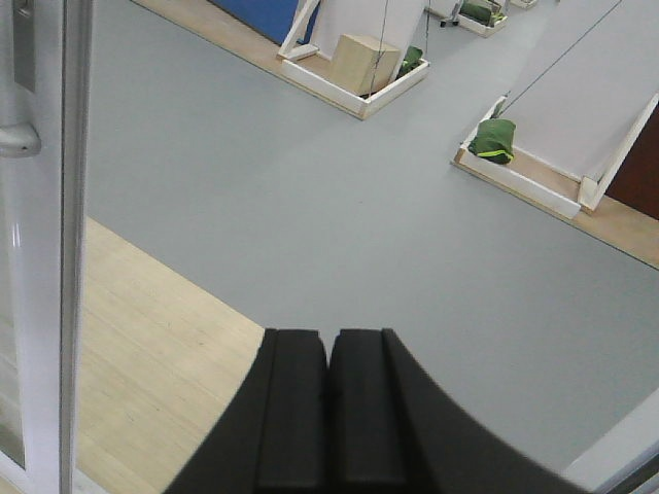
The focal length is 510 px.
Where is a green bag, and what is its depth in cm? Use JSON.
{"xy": [492, 139], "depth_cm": 248.1}
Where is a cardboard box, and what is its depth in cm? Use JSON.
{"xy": [362, 62], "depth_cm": 255.6}
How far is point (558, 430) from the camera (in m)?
1.40
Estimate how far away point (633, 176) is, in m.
2.68
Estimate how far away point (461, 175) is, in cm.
246.0
